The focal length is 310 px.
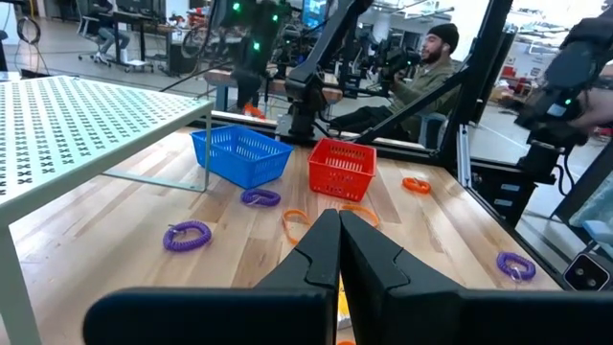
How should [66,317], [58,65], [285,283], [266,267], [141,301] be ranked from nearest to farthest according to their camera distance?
[141,301], [285,283], [66,317], [266,267], [58,65]

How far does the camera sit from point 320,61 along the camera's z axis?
702 millimetres

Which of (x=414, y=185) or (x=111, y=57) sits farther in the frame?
(x=111, y=57)

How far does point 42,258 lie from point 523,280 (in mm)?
550

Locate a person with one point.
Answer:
(420, 71)

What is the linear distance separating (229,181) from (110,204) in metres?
0.17

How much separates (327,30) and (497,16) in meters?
0.36

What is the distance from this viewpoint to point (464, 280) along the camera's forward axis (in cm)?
37.4

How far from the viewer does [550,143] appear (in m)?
0.74

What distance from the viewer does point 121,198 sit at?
427 mm

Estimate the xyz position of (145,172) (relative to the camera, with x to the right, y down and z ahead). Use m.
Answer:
(-0.268, -0.006, 0.506)

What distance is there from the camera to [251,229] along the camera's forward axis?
40.7 centimetres

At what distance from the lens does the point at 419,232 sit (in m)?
0.46

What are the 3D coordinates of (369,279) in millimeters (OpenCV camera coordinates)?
(14, 23, 69)

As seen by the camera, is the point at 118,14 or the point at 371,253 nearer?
the point at 371,253

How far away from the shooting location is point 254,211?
1.474ft

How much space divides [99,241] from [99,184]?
0.14 m

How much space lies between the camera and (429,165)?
2.535 ft
